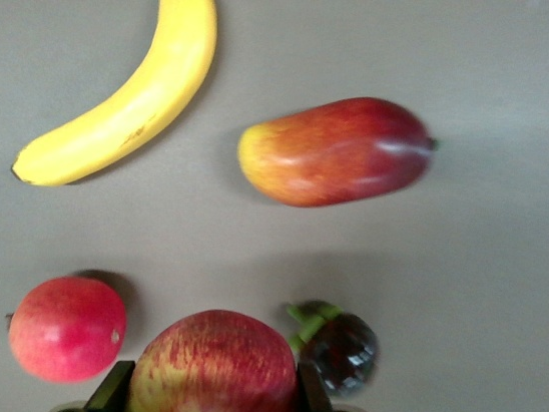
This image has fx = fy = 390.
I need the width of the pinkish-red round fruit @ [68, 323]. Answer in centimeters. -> 7.6 centimeters
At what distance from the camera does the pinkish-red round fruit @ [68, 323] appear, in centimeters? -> 25.7 centimeters
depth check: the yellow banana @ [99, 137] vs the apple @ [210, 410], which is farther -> the yellow banana
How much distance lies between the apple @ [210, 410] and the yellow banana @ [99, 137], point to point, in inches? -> 7.8 inches
